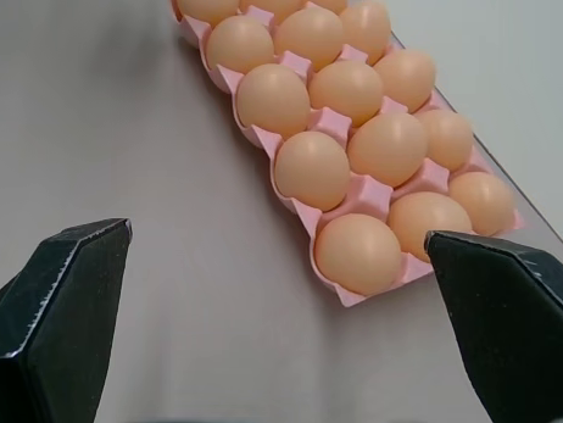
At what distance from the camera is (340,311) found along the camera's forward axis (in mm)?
250

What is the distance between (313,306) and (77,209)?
0.127 metres

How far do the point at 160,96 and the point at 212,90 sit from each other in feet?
0.116

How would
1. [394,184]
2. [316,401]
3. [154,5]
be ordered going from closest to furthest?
[316,401] → [394,184] → [154,5]

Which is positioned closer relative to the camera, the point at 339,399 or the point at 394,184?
the point at 339,399

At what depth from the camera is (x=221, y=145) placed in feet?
0.929

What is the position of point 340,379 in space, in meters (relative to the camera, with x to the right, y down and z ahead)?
(0.028, 0.080, 0.230)

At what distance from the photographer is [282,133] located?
0.837ft

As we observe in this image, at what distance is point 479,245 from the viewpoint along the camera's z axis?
0.086m

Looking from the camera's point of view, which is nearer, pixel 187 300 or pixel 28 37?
pixel 187 300

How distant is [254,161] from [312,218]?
0.067 meters

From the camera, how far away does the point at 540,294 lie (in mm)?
71

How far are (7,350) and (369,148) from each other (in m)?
0.229

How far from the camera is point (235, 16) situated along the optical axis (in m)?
0.279

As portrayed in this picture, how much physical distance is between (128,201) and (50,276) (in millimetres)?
183

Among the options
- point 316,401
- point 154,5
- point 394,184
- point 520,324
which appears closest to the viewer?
point 520,324

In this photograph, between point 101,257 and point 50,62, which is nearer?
point 101,257

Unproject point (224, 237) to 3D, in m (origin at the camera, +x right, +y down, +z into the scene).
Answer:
(-0.030, 0.013, 0.250)

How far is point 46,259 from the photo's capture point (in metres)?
0.068

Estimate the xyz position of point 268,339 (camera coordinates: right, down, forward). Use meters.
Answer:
(-0.006, 0.060, 0.228)

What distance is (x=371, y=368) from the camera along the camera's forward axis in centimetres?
23.8

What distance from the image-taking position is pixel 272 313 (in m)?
0.236

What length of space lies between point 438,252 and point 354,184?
0.520 ft
